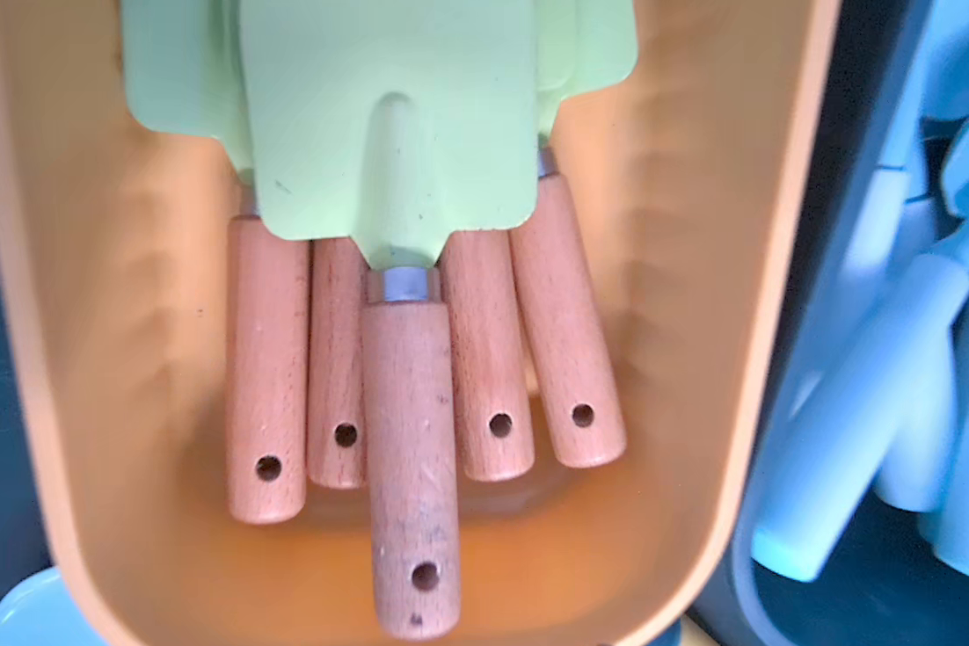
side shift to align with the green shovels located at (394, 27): left 0.014 meters
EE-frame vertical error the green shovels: up 0.081 meters
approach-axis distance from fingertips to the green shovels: 0.092 meters
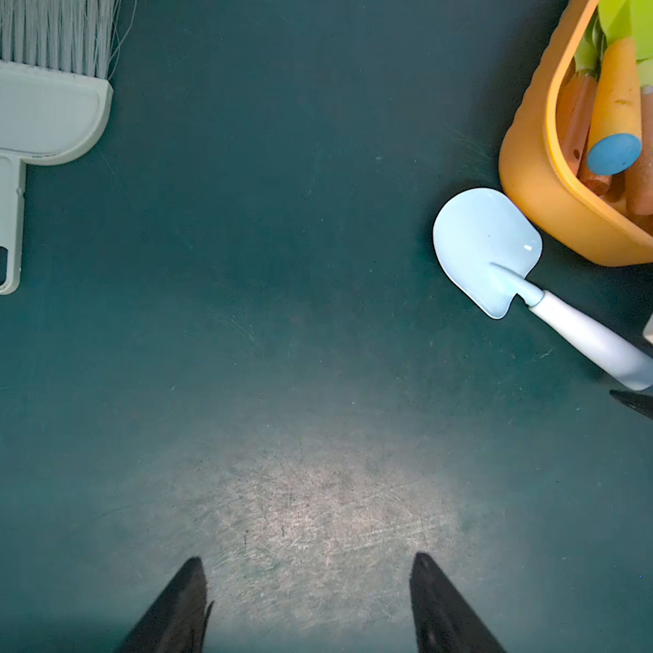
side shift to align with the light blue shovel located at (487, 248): right 0.134 meters
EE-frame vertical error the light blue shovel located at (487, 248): up 0.025 meters
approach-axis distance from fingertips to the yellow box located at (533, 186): 0.204 meters
